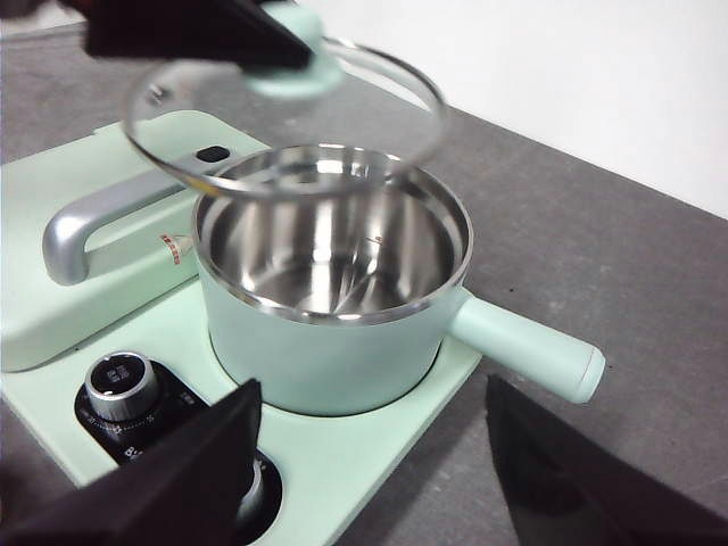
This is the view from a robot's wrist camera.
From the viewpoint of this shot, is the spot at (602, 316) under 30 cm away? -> No.
